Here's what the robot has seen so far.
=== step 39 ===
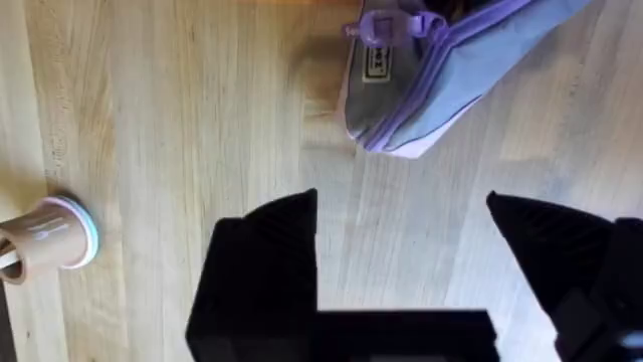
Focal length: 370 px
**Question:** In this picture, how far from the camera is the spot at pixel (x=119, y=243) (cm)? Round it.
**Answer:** Approx. 39 centimetres

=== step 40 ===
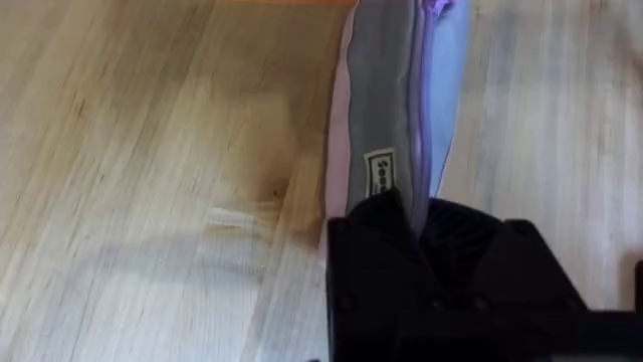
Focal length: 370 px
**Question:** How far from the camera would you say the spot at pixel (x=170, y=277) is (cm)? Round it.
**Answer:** Approx. 23 centimetres

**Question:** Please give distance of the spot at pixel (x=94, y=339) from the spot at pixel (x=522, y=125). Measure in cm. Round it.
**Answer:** Approx. 35 centimetres

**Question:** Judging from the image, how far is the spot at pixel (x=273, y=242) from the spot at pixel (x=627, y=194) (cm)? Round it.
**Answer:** Approx. 30 centimetres

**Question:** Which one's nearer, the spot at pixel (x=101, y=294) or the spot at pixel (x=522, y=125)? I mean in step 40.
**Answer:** The spot at pixel (x=101, y=294)

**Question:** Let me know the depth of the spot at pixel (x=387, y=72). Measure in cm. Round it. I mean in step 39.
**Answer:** Approx. 21 centimetres

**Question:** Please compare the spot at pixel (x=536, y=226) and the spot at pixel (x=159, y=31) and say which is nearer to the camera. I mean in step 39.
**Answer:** The spot at pixel (x=536, y=226)

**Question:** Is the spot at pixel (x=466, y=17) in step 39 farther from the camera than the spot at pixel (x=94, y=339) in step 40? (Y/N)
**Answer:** N

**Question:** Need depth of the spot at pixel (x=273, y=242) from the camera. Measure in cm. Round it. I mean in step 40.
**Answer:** Approx. 25 centimetres

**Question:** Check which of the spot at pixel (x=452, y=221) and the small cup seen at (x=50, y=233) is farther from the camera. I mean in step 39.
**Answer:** The small cup seen at (x=50, y=233)

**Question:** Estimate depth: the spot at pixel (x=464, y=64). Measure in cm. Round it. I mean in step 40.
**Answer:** Approx. 31 centimetres

